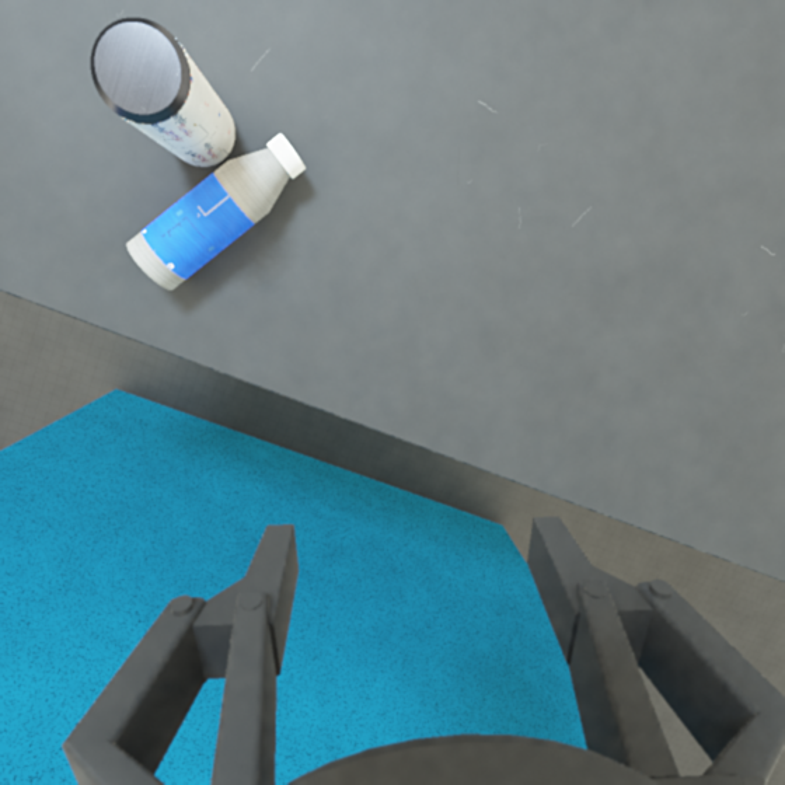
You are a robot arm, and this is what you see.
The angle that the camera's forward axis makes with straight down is 15 deg.
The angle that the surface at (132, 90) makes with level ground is 0 deg.
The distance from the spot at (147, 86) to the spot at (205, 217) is 10.7 cm.
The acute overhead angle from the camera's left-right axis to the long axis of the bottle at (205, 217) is 37 deg.
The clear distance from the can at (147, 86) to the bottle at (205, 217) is 0.8 cm.
